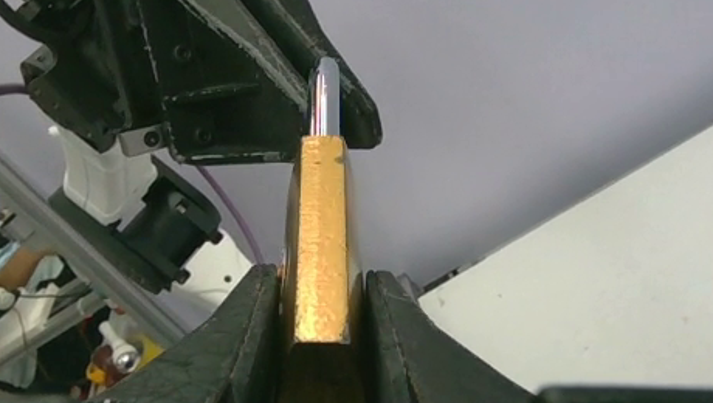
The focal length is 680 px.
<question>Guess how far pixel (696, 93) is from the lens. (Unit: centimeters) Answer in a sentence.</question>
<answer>The distance from the camera to pixel (696, 93) is 85.1 centimeters.</answer>
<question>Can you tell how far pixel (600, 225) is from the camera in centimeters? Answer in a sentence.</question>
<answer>Along the camera's viewing axis, pixel (600, 225) is 80.1 centimeters out.</answer>
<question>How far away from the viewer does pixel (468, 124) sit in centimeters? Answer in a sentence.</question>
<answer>The camera depth at pixel (468, 124) is 82.1 centimeters.</answer>
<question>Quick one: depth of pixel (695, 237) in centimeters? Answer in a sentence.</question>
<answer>From the lens, pixel (695, 237) is about 71.7 centimeters away.</answer>
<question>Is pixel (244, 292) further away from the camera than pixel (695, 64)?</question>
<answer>No.</answer>
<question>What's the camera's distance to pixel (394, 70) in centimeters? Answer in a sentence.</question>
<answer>From where the picture was taken, pixel (394, 70) is about 76.8 centimeters away.</answer>
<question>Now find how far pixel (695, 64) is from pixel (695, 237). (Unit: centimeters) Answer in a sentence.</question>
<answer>The actual distance between pixel (695, 237) and pixel (695, 64) is close to 24.2 centimeters.</answer>
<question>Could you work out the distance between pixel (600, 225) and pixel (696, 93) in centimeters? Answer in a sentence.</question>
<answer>Measured in 3D, the distance from pixel (600, 225) to pixel (696, 93) is 22.0 centimeters.</answer>
